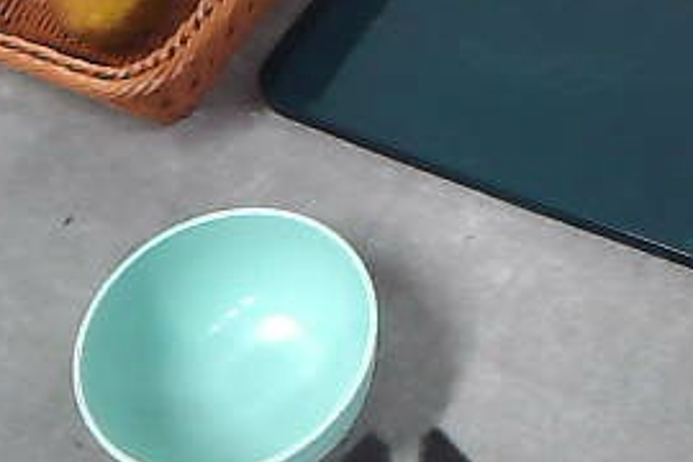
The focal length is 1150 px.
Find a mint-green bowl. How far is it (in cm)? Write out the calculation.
Location: (227, 345)
Opposite edges: (75, 350), (373, 350)
Size in pixels = 373 - 75 = 298 px
True size ~ 11.7 cm
Distance from the camera = focal length * true size / size in pixels = 1150 * 11.7 / 298 = 45.2 cm
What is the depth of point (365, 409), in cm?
47.8
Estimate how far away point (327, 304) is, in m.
0.486
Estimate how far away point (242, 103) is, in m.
0.587
